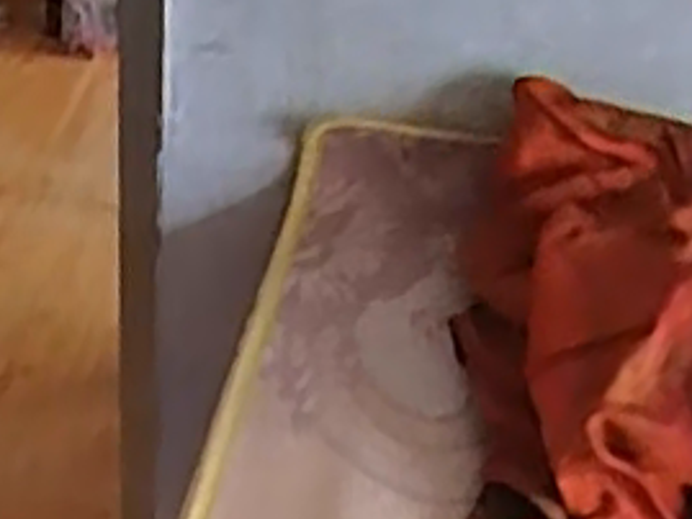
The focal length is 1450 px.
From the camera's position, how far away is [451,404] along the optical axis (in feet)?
2.987

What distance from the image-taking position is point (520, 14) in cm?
97.6

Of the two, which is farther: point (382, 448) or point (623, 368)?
point (382, 448)

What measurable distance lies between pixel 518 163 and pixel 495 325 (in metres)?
0.110

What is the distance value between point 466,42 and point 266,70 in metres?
0.142

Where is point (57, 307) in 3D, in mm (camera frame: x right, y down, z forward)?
(-416, 69, 2075)

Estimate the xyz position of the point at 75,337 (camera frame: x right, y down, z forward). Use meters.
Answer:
(-0.370, 0.107, 1.971)

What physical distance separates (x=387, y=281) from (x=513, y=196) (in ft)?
0.350

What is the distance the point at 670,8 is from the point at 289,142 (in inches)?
11.03

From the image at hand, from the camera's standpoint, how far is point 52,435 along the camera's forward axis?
1.808 metres

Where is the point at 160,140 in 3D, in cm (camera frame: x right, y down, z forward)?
(-13.9, -9.0, 107.6)

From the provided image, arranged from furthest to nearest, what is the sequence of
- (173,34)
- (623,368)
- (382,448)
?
1. (173,34)
2. (382,448)
3. (623,368)

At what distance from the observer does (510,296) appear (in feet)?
3.031

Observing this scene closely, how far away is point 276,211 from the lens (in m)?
1.080

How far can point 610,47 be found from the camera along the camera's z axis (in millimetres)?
988

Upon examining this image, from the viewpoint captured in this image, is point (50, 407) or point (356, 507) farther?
point (50, 407)

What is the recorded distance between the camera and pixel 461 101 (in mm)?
1006

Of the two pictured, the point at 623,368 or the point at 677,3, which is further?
the point at 677,3

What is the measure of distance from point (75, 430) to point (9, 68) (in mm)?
904

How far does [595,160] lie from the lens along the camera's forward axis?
3.126ft

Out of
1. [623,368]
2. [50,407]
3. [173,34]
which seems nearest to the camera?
[623,368]

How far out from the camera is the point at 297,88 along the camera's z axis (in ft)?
3.359

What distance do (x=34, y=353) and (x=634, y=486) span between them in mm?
1312
